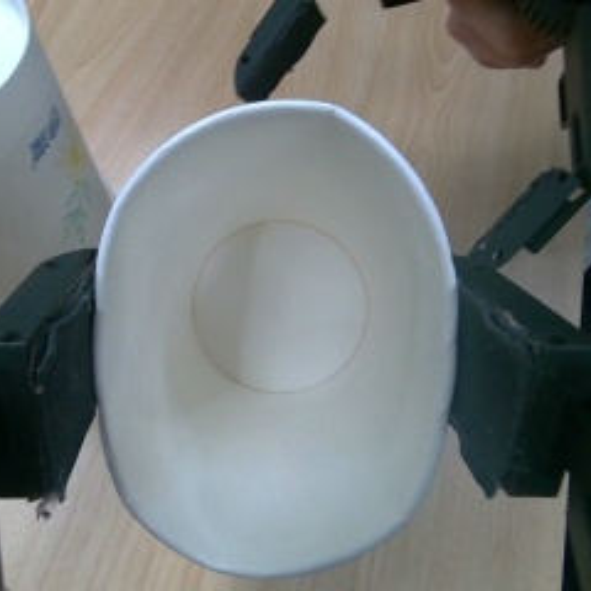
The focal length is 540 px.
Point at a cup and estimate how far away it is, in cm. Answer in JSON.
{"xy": [277, 358], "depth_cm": 11.5}
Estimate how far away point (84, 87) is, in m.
0.338
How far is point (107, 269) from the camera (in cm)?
9.3
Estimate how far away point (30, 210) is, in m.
0.138
